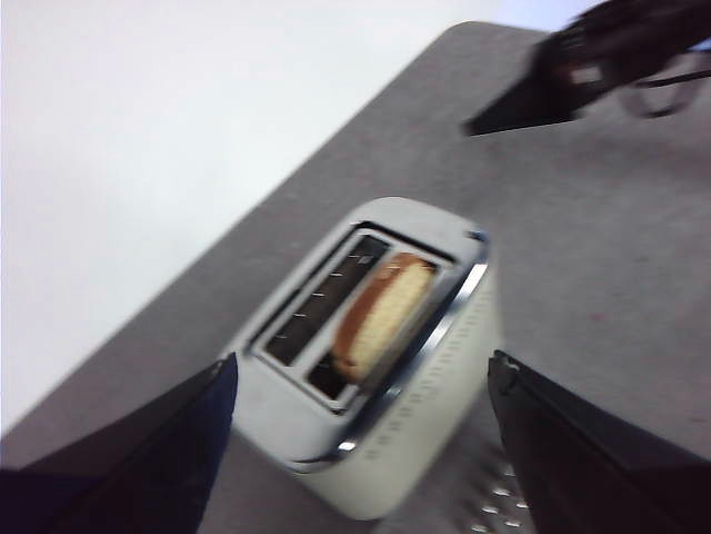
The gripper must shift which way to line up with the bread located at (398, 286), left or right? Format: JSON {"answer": "right"}
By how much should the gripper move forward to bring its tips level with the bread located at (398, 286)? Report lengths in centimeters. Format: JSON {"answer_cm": 24.0}
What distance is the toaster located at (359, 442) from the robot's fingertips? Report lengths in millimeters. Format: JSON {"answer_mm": 248}
